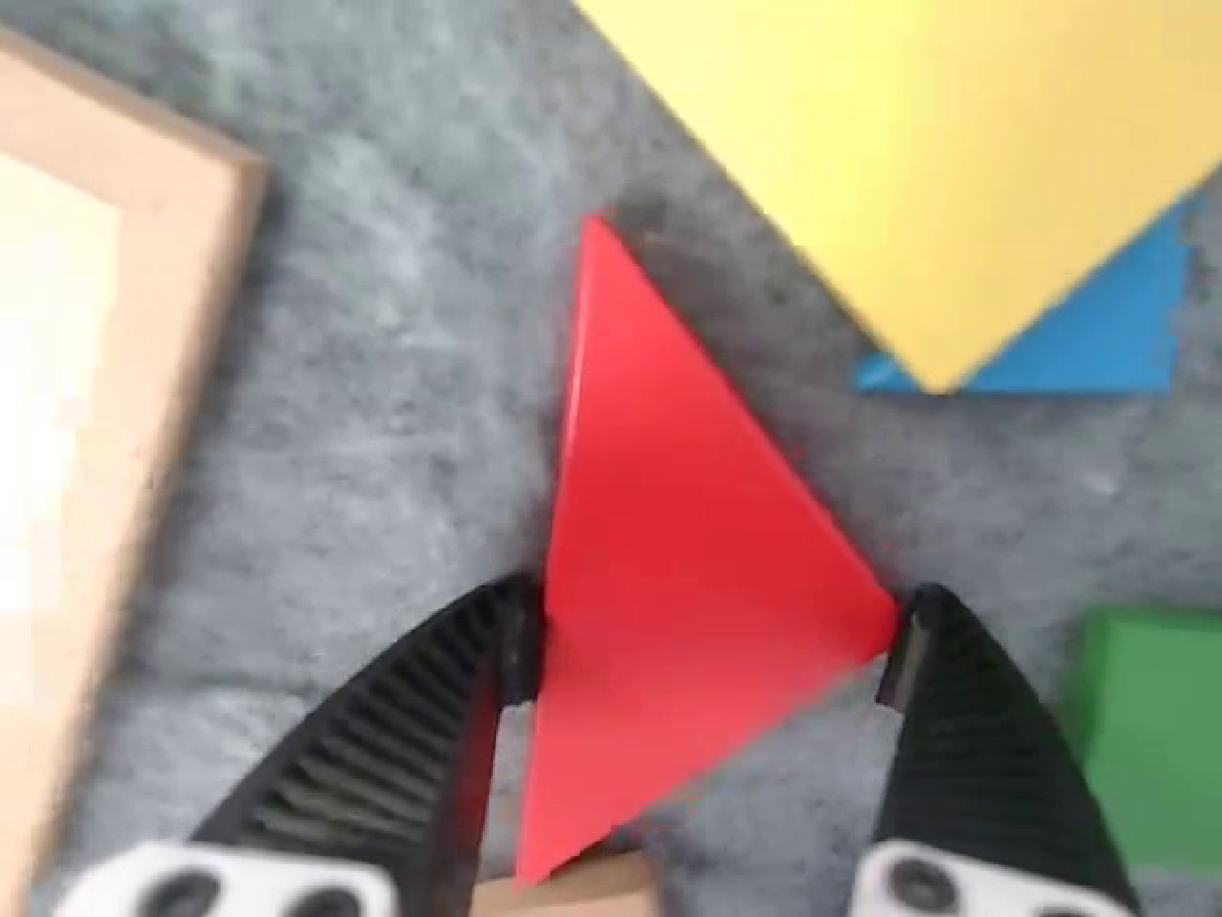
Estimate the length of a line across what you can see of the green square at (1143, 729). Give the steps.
Actual span: about 3.7 cm
Opposite edges: (1143, 608), (1143, 864)
Span in pixels = 864 - 608 = 256 px
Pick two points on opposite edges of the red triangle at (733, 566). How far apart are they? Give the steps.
Actual span: about 4.2 cm
Opposite edges: (551, 548), (878, 581)
Span in pixels = sqrt((878 - 551)^2 + (581 - 548)^2) = 329 px
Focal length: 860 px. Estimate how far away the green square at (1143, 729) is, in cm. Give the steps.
Distance = focal length * actual span / span in pixels = 860 * 3.7 / 256 = 12.4 cm
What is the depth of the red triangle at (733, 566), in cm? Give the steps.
Distance = focal length * actual span / span in pixels = 860 * 4.2 / 329 = 11.0 cm
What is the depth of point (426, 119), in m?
0.10
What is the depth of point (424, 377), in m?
0.11
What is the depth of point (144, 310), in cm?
9.5
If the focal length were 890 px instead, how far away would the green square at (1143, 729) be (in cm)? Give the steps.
Distance = focal length * actual span / span in pixels = 890 * 3.7 / 256 = 12.9 cm
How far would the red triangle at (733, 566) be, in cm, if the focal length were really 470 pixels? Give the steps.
Distance = focal length * actual span / span in pixels = 470 * 4.2 / 329 = 6.0 cm
